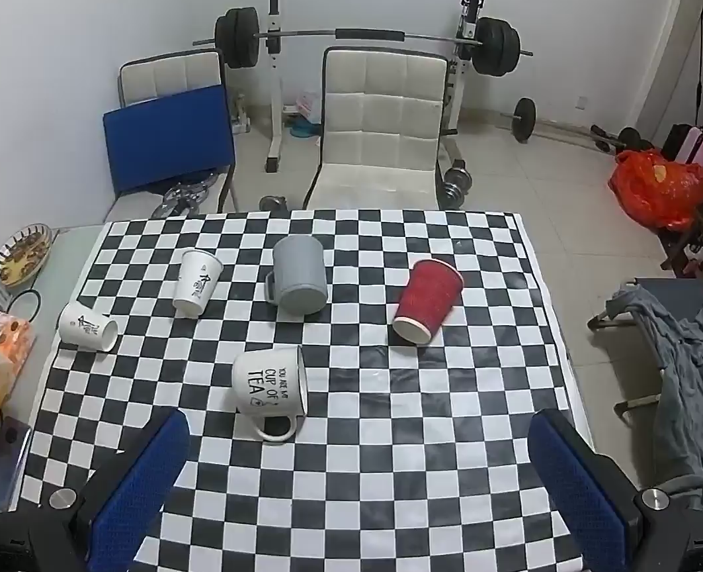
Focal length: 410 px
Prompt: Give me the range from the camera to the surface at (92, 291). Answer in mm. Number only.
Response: 680

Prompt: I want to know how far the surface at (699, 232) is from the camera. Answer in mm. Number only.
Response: 1670

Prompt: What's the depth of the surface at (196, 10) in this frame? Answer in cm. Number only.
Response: 180

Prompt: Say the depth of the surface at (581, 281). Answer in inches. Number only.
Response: 67

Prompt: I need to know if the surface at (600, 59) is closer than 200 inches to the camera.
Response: yes

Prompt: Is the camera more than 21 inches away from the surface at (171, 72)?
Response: yes

